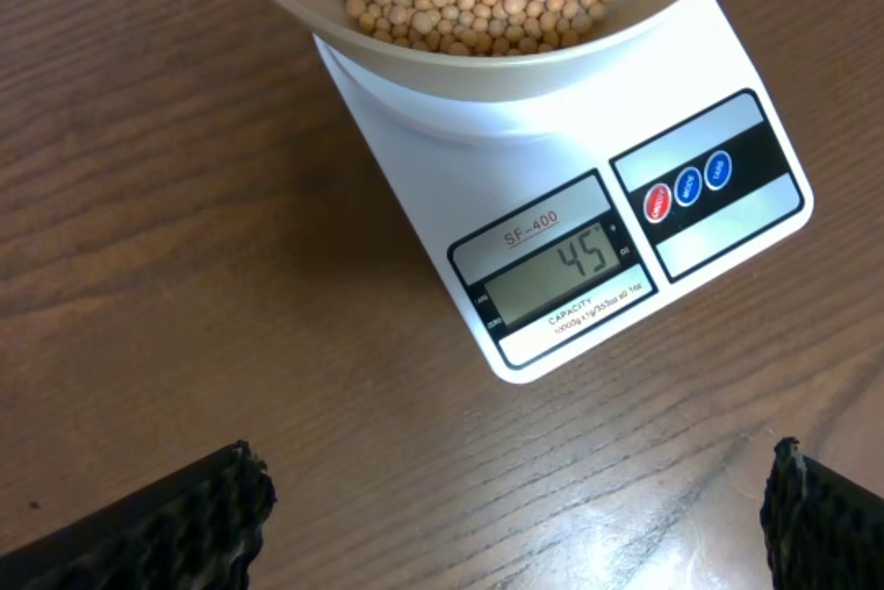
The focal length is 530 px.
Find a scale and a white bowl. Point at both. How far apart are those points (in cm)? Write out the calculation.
Scale: pixel (591, 194), depth ≈ 21.3 cm
White bowl: pixel (464, 79), depth ≈ 13.9 cm
Difference in the image plane ≈ 4.6 cm
Depth difference = 21.3 - 13.9 = 7.4 cm
Total distance = √(difference in the image plane² + depth difference²) = √(4.6² + 7.4²) = 8.7 cm
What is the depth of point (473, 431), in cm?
21.8
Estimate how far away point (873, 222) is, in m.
0.232
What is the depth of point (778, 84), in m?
0.233
